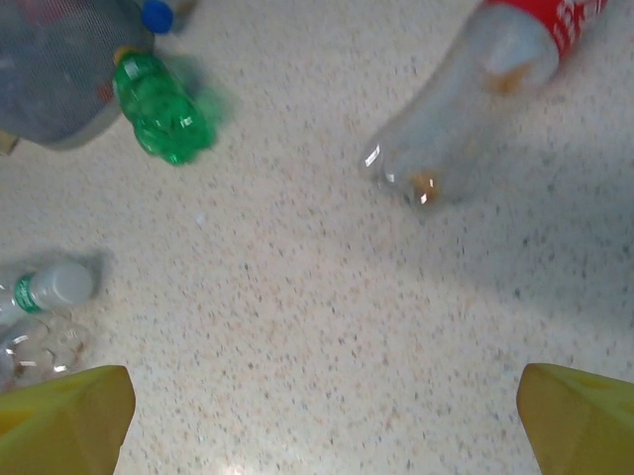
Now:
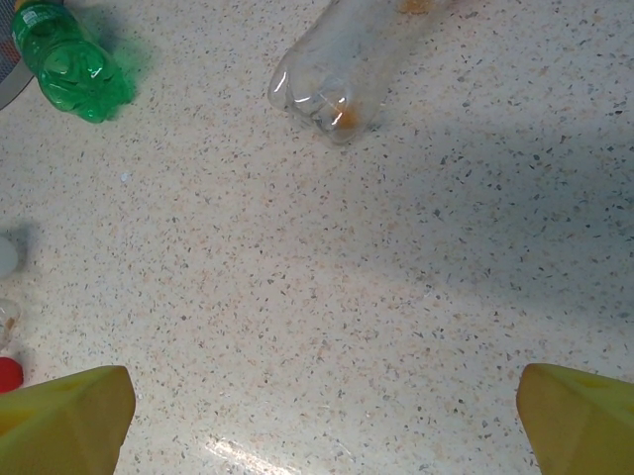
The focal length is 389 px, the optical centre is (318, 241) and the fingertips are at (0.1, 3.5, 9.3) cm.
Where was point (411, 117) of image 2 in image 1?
[493, 194]
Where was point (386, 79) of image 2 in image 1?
[470, 158]
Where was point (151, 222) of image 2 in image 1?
[223, 266]
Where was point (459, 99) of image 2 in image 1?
[543, 182]
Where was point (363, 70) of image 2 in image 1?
[449, 153]
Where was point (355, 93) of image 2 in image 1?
[440, 173]
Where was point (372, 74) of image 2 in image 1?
[458, 156]
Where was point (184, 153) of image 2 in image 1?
[260, 203]
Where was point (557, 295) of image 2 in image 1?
out of view
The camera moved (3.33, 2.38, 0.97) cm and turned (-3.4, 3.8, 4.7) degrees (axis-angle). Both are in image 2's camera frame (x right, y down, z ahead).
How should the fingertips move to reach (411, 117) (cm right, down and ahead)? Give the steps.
In image 1: (493, 194)
Lens distortion: small
Corrected for the turn = (493, 194) rotated by (3.4, -3.8, -4.7) degrees = (459, 159)
Disparity in x = 459 - 411 = 48 px
Pixels from centre = 459 - 318 = 141 px
Depth = (focal length * move right - pixels from centre * move ahead) / disparity = (389 * 3.33 - 141 * 0.97) / 48 = (1295.37 - 136.77) / 48 = 1158.6 / 48 = 24.1 cm
Right of the camera = (x - centre x) * depth / focal length = (411 - 318) * 24.1 / 389 = 5.8 cm
Down from the camera = (y - centre y) * depth / focal length = (117 - 241) * 24.1 / 389 = -7.7 cm
From the fingertips = (right, down, depth) - fingertips = (5.8, -7.7, 24.1) - (0.1, 3.5, 9.3) = (5.7, -11.2, 14.8) cm
Between the fingers? no
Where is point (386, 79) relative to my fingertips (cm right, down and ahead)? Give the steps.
In image 1: (470, 158)
Lens distortion: small
Corrected for the turn = (470, 158) rotated by (3.4, -3.8, -4.7) degrees = (435, 125)
Disparity in x = 435 - 386 = 49 px
Pixels from centre = 435 - 318 = 117 px
Depth = (focal length * move right - pixels from centre * move ahead) / disparity = (389 * 3.33 - 117 * 0.97) / 49 = (1295.37 - 113.49) / 49 = 1181.88 / 49 = 24.1 cm
Right of the camera = (x - centre x) * depth / focal length = (386 - 318) * 24.1 / 389 = 4.2 cm
Down from the camera = (y - centre y) * depth / focal length = (79 - 241) * 24.1 / 389 = -10.0 cm
From the fingertips = (right, down, depth) - fingertips = (4.2, -10.0, 24.1) - (0.1, 3.5, 9.3) = (4.1, -13.5, 14.8) cm
Between the fingers? no
